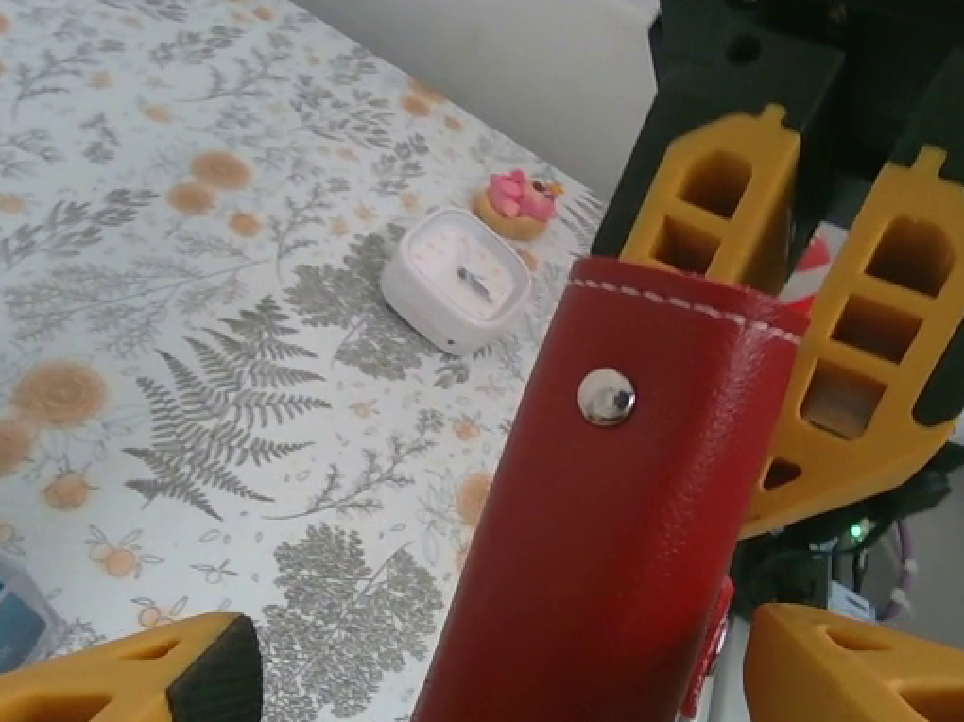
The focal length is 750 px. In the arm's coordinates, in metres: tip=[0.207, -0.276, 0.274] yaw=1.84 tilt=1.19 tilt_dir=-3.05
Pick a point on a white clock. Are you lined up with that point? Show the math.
White clock: pixel (456, 275)
Where the gripper would land if lowered vertically: (500, 646)
Error right in the picture ≈ 0.074 m, ignoring height (the point only appears left of the landing spot because of the viewpoint)
Error up in the picture ≈ 0.344 m
Picture right, in the arm's axes = (cos(yaw), sin(yaw)) = (cos(1.84), sin(1.84)) = (-0.266, 0.964)
Picture up, in the arm's axes = (-sin(yaw), cos(yaw)) = (-0.964, -0.266)
Move = error right * picture right + error up * picture up = 0.074 * (-0.266, 0.964) + 0.344 * (-0.964, -0.266) = (-0.351, -0.020) m
Target = tip + move = (0.207, -0.276) + (-0.351, -0.020) = (-0.144, -0.296) m
Length of the move = sqrt((-0.351)^2 + (-0.020)^2) = 0.352 m
Lined up (within 0.02 m)? 0.352 >= 0.02, so no
